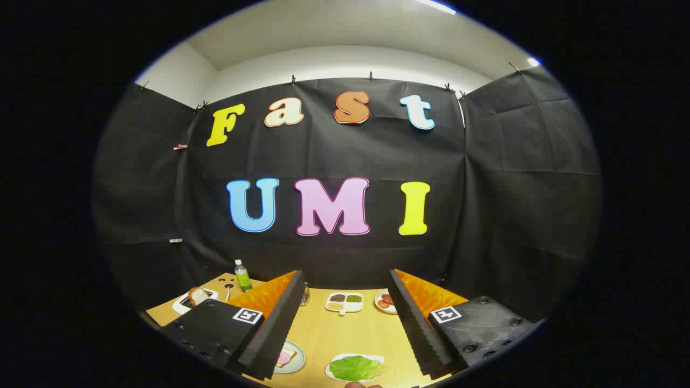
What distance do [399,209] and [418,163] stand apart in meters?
0.303

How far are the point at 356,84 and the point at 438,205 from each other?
983 millimetres

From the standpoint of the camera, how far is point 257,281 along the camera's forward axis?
0.803 m

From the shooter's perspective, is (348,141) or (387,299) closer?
(387,299)

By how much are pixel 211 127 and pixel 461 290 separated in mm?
2036

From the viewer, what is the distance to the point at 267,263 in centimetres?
84.4

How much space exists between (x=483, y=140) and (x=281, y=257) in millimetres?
1348

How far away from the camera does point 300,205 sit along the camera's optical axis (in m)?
0.856

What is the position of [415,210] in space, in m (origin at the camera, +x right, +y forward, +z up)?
(0.337, 0.869, -0.058)

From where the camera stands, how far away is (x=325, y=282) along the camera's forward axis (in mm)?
845

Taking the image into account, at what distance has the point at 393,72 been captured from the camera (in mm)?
934

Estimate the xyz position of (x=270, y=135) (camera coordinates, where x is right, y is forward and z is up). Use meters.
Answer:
(-0.451, 0.866, 0.427)

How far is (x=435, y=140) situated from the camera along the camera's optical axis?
2.887 ft

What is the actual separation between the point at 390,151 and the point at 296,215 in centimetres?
61.5

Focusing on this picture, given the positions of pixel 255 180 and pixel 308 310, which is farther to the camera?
pixel 255 180

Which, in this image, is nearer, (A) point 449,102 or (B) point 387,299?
(B) point 387,299

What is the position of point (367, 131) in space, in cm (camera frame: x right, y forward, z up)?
(9.3, 87.6, 43.0)

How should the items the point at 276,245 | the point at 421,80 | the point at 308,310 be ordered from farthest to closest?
the point at 421,80
the point at 276,245
the point at 308,310

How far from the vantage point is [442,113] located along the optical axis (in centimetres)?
88.7

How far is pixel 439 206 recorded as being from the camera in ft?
2.867

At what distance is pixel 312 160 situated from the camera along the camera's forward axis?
86.6cm

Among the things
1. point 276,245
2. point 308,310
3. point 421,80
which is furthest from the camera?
point 421,80

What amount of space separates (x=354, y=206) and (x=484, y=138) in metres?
0.872
